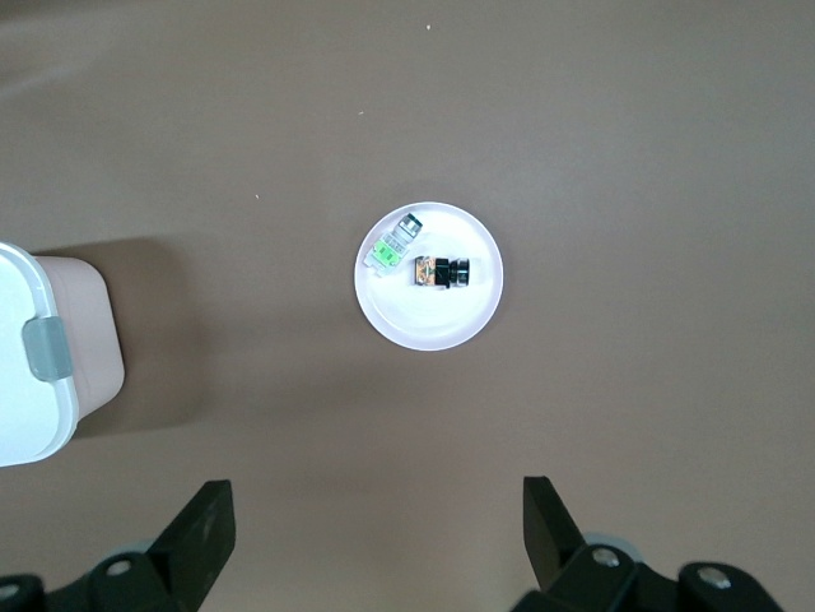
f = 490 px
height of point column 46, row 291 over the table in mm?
144 millimeters
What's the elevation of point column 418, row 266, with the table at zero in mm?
18 millimeters
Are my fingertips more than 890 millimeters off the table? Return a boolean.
False
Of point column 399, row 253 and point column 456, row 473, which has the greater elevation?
Point column 399, row 253
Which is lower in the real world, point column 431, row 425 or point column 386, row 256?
Point column 431, row 425
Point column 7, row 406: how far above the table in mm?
154 millimeters
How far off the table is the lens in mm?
626 millimeters
